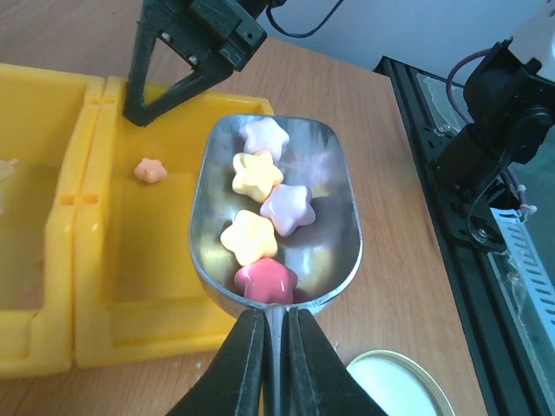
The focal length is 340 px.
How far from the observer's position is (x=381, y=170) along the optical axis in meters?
0.39

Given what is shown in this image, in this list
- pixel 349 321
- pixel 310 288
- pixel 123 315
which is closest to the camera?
pixel 310 288

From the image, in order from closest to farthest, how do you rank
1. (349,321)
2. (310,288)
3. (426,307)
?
(310,288) → (349,321) → (426,307)

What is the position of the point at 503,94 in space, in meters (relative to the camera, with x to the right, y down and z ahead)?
(0.206, -0.103, 0.301)

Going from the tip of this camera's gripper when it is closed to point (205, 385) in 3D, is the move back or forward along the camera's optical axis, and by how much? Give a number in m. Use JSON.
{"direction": "back", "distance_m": 0.038}

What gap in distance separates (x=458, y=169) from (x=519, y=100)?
97 millimetres

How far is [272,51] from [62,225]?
44.6 cm

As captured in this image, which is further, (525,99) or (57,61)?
(57,61)

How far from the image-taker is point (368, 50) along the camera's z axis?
0.61 meters

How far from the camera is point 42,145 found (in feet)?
0.81

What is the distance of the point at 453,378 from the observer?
249 mm

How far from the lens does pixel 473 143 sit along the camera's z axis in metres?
0.35

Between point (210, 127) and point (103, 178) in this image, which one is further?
point (210, 127)

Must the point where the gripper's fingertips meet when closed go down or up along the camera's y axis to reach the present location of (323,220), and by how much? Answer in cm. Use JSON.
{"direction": "up", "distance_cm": 3.0}

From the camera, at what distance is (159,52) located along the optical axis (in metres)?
0.41

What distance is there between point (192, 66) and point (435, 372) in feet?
0.92

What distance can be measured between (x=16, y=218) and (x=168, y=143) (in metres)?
0.12

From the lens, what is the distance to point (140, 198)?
0.27 metres

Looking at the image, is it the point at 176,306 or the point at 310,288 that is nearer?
the point at 310,288

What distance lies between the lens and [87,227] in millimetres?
152

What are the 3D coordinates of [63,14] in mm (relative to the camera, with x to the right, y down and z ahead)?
(-257, -239, 409)

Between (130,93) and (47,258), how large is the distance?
131 millimetres

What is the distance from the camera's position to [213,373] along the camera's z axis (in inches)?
2.38

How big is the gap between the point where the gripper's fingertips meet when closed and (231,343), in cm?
2.6

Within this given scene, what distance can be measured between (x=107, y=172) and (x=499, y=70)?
34.6cm

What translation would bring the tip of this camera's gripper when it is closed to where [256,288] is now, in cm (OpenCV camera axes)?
(-0.7, -0.9, 1.5)

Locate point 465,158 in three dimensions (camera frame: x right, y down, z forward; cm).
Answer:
(20.8, -5.6, 36.6)
